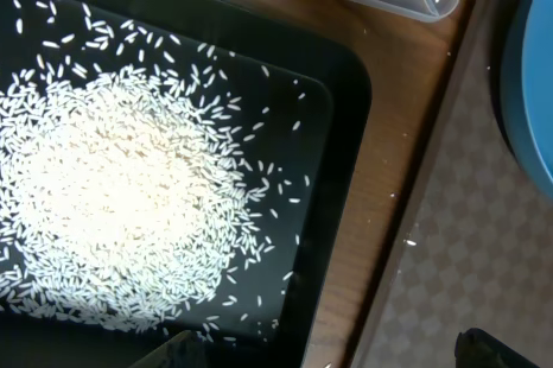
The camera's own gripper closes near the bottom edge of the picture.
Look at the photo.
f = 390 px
Question: Is the black tray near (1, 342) leftward or rightward of the gripper?
Answer: Left, I think.

Question: How far in the gripper's pointing direction does the black tray lie beyond the fingertips? No need to be exact.
Answer: Something like 7 cm.

